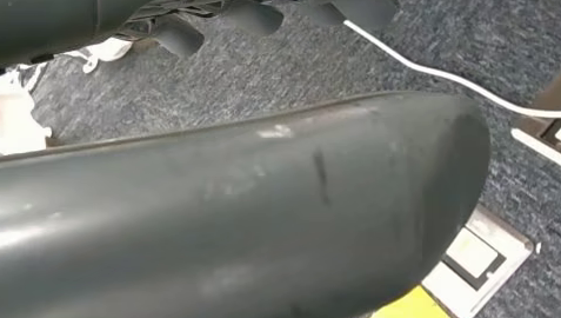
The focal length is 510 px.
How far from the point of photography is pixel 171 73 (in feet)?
3.337

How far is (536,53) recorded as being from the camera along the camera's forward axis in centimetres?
69.3

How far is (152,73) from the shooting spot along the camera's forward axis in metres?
1.044

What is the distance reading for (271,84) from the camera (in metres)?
0.884

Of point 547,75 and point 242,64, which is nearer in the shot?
point 547,75

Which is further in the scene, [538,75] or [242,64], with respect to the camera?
[242,64]

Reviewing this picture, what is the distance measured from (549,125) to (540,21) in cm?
16.1

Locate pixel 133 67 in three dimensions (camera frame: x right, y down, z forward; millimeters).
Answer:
(-322, -199, 1082)

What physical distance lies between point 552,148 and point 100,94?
2.862 ft

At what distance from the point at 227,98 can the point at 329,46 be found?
0.205 metres

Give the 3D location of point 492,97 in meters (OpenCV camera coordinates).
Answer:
(0.282, -0.083, 0.695)

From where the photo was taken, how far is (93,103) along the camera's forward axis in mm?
1096

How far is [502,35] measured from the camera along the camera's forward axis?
72.6cm

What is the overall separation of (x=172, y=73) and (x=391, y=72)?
45.4cm

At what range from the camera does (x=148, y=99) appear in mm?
1014

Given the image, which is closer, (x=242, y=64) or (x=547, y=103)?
(x=547, y=103)

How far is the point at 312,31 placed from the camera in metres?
0.887

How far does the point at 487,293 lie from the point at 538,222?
10.3cm

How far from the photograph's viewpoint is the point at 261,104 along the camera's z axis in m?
0.877

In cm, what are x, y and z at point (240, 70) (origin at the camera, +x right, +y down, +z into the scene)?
(-7.6, -16.5, 93.3)

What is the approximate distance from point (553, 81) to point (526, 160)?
11.2 centimetres
